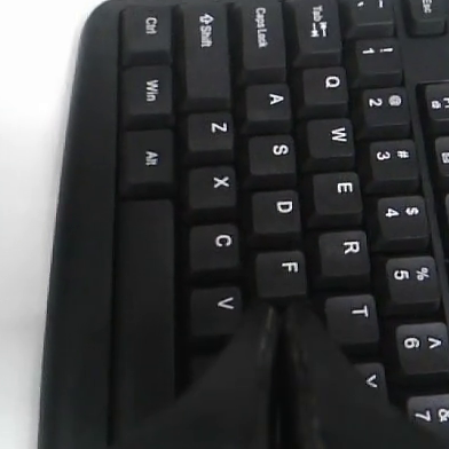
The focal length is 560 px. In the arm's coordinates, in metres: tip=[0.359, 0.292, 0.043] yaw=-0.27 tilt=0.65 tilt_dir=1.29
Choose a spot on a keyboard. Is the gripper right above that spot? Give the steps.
Keyboard: pixel (275, 146)
Going straight down, the gripper lands at: (274, 377)
Gap right in the picture ≈ -0.001 m
Gap up in the picture ≈ 0.070 m
Picture right, in the arm's axes = (cos(yaw), sin(yaw)) = (cos(-0.27), sin(-0.27)) = (0.964, -0.267)
Picture up, in the arm's axes = (-sin(yaw), cos(yaw)) = (0.267, 0.964)
Move = gap right × picture right + gap up × picture up = -0.001 × (0.964, -0.267) + 0.070 × (0.267, 0.964) = (0.018, 0.068) m
Goal = tip + move = (0.359, 0.292) + (0.018, 0.068) = (0.377, 0.360) m
Length of the move = √(0.018² + 0.068²) = 0.070 m
Lined up (within 0.02 m)? 0.070 ≥ 0.02, so no
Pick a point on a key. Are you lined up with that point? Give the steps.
Key: pixel (206, 60)
Going straight down, the gripper lands at: (274, 377)
Gap right in the picture ≈ -0.024 m
Gap up in the picture ≈ 0.100 m
Picture right, in the arm's axes = (cos(yaw), sin(yaw)) = (cos(-0.27), sin(-0.27)) = (0.964, -0.267)
Picture up, in the arm's axes = (-sin(yaw), cos(yaw)) = (0.267, 0.964)
Move = gap right × picture right + gap up × picture up = -0.024 × (0.964, -0.267) + 0.100 × (0.267, 0.964) = (0.004, 0.103) m
Goal = tip + move = (0.359, 0.292) + (0.004, 0.103) = (0.363, 0.395) m
Length of the move = √(0.004² + 0.103²) = 0.103 m
Lined up (within 0.02 m)? 0.103 ≥ 0.02, so no
